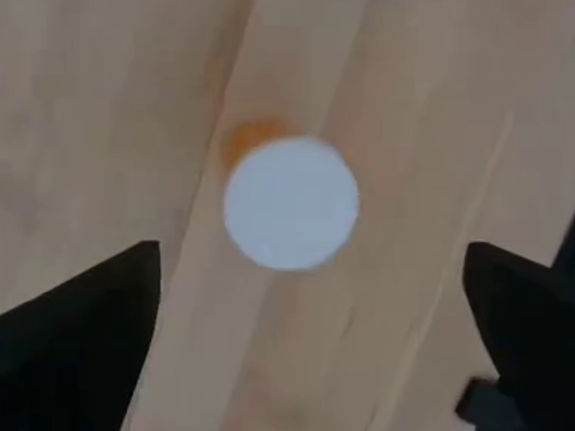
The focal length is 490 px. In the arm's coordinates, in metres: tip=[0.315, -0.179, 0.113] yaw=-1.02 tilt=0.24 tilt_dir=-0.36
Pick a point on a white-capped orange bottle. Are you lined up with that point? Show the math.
White-capped orange bottle: at (291, 201)
Spot straight below the gripper: (273, 206)
Offset right in the picture ≈ 0.006 m
Offset up in the picture ≈ 0.002 m
Picture right, in the arm's axes = (cos(yaw), sin(yaw)) = (cos(-1.02), sin(-1.02)) = (0.523, -0.852)
Picture up, in the arm's axes = (-sin(yaw), cos(yaw)) = (0.852, 0.523)
Move = offset right · picture right + offset up · picture up = 0.006 · (0.523, -0.852) + 0.002 · (0.852, 0.523) = (0.005, -0.004) m
Target = tip + move = (0.315, -0.179) + (0.005, -0.004) = (0.320, -0.183) m
Length of the move = √(0.005² + (-0.004)²) = 0.006 m
Lined up (within 0.02 m)? 0.006 < 0.02, so yes
